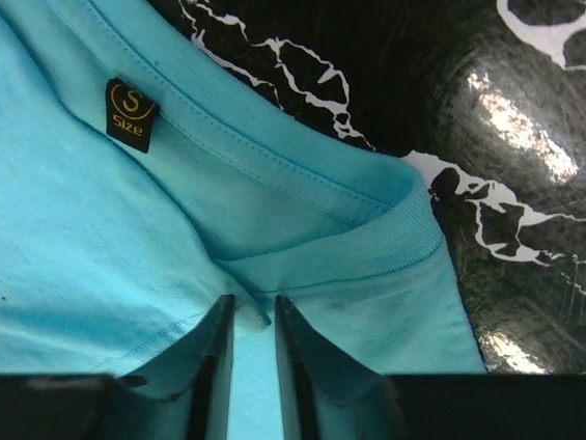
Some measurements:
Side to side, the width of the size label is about 1.6 cm.
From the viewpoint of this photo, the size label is 11.5 cm away.
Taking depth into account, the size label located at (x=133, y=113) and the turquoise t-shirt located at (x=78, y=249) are 7.1 cm apart.
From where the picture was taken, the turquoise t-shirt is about 16.3 cm away.
